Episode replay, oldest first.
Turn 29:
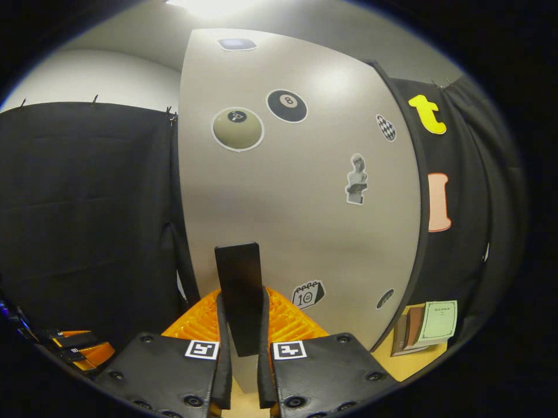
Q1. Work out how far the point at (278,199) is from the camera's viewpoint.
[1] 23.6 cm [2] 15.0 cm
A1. 2

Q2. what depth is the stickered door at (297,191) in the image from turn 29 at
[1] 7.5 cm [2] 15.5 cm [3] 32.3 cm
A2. 2

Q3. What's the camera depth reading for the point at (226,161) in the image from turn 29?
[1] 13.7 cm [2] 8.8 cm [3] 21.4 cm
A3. 1

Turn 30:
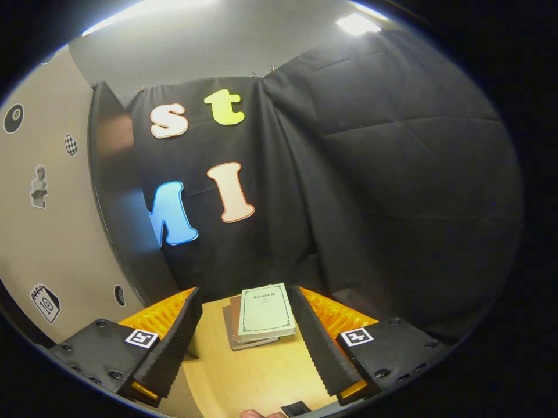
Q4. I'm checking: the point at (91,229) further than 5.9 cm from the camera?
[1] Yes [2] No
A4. 1

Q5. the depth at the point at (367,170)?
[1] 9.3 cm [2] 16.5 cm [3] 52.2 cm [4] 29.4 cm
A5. 4

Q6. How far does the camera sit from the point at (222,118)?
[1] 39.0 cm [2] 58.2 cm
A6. 1

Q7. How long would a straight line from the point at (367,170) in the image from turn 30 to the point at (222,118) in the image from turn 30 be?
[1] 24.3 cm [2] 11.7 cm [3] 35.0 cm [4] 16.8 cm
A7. 3

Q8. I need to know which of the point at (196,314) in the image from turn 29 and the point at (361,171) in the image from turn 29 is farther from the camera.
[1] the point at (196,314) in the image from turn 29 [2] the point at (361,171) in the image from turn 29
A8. 2

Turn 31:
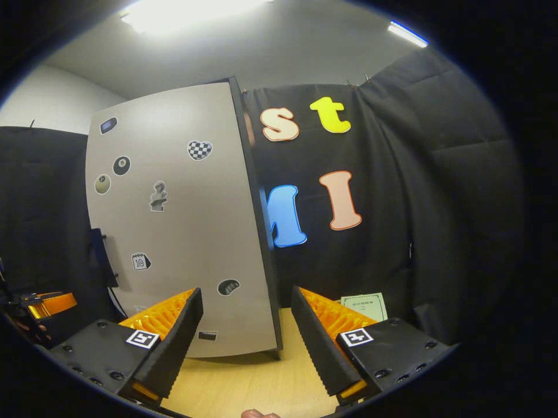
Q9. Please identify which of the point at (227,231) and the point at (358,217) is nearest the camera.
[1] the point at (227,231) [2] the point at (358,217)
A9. 1

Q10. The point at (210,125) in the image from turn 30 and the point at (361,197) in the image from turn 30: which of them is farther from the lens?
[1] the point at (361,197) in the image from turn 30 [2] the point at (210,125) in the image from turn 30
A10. 2

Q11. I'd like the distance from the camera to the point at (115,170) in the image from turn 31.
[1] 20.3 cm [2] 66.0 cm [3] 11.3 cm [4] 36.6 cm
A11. 1

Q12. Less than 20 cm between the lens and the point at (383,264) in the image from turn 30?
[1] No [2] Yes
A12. 1

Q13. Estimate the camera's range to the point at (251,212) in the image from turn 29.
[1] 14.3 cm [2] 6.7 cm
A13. 1

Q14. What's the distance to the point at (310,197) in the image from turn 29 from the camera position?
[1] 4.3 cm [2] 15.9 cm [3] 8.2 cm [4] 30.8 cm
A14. 2

